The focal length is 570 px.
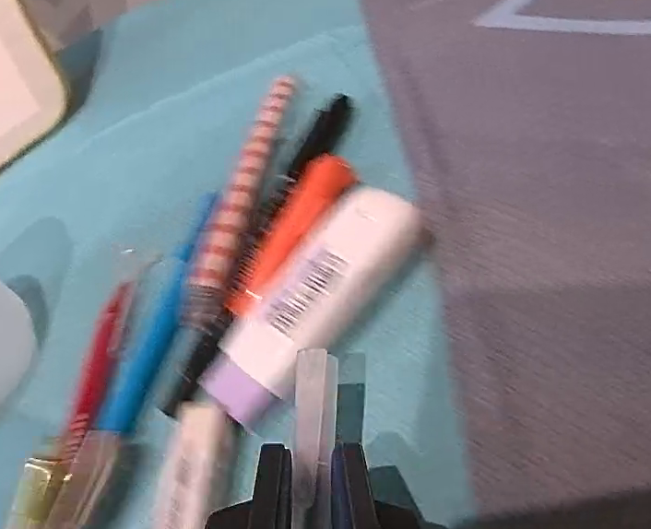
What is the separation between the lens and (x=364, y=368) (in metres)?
0.153

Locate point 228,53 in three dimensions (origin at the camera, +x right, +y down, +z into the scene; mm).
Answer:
(-53, -117, 296)

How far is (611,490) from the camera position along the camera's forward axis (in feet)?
0.359

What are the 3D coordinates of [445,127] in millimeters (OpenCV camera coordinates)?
(44, -50, 199)

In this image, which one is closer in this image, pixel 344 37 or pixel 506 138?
pixel 506 138

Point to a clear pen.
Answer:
(309,513)

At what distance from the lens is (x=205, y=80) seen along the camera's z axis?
28.7 cm

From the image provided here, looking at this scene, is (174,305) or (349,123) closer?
(174,305)

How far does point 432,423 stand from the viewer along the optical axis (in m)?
0.137

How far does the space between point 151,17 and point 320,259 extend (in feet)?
1.062

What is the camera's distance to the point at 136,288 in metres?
0.208

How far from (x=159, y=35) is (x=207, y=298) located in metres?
0.255

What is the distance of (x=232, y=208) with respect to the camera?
0.202 m

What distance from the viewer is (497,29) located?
22.6 centimetres

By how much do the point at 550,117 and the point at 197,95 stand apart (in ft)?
0.577

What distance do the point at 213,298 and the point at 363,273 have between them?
0.055m

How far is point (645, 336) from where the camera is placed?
128 millimetres

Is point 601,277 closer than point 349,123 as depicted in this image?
Yes
